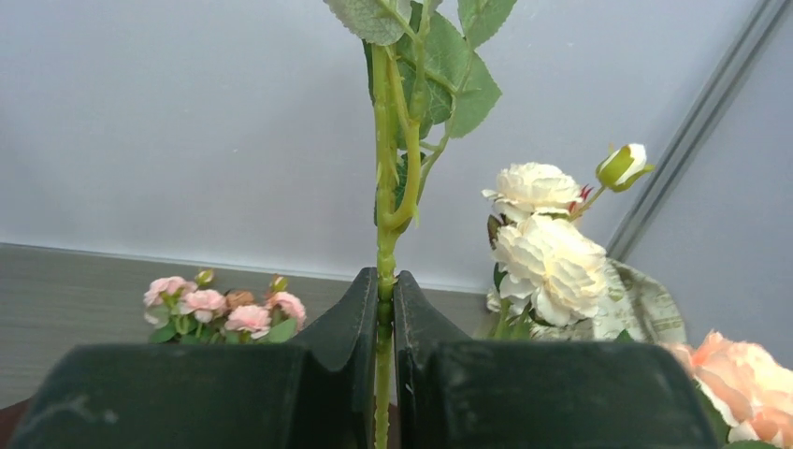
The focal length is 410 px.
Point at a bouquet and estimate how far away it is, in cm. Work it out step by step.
Pixel: (194, 315)
Edge pixels: (145, 306), (304, 306)
Apparent size = 304 - 145 = 159 px
True size ≈ 24.3 cm
Distance = focal length × true size / apparent size = 410 × 24.3 / 159 = 62.7 cm
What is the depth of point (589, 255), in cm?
24.2
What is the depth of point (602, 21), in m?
0.547
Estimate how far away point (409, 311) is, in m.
0.099
